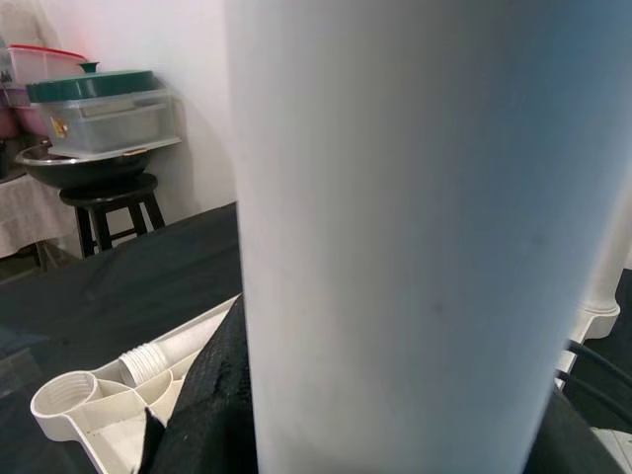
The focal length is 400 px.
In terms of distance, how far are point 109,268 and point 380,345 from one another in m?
0.65

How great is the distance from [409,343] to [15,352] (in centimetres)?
55.3

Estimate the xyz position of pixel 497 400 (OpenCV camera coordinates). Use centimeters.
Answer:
(2.8, 2.6, 6.2)

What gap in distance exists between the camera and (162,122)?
96.0 cm

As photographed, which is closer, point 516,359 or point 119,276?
point 516,359

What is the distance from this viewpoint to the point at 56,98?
84.0 centimetres

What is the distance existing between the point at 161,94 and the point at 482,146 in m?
1.02

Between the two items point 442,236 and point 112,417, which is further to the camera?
point 112,417

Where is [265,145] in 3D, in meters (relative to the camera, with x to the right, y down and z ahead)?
(-0.007, -0.012, 0.054)

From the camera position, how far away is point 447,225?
5.0 centimetres

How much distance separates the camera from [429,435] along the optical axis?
62mm

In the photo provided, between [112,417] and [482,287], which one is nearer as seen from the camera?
[482,287]

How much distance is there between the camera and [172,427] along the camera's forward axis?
0.207 ft

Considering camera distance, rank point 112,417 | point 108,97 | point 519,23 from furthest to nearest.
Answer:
point 108,97 > point 112,417 > point 519,23

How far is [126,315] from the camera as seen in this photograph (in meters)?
0.51

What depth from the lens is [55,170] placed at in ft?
2.79

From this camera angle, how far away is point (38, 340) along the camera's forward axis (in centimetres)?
47.6

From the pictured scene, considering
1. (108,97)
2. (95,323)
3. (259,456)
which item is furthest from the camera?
(108,97)

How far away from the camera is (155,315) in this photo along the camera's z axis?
506 mm

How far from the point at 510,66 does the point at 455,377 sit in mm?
42

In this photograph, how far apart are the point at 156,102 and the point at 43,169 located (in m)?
0.28

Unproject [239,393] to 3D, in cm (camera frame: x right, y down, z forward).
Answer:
(-1.3, 2.6, 6.6)

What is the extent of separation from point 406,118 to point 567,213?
0.085 feet
